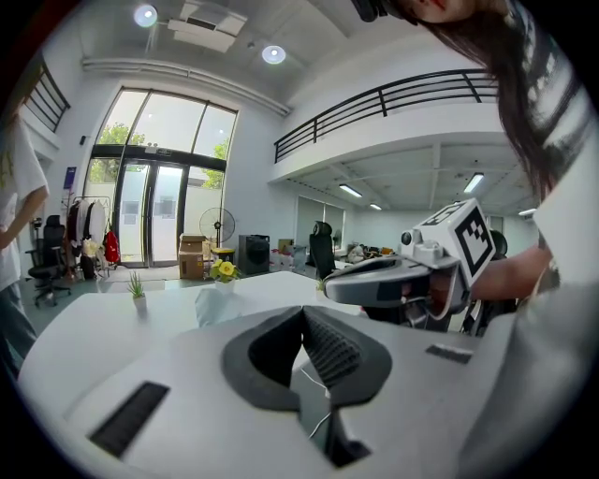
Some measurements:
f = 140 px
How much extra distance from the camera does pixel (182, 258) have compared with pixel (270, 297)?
1.59 m.
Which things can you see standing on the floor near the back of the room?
Cardboard boxes, a fan, office chairs, a clothes rack
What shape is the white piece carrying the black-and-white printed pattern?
Like a cube or box
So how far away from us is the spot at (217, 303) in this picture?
0.40 m.
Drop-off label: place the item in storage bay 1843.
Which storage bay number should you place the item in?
Bay 1843
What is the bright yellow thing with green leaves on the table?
A flower
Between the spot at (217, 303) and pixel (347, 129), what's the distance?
2.85 m.
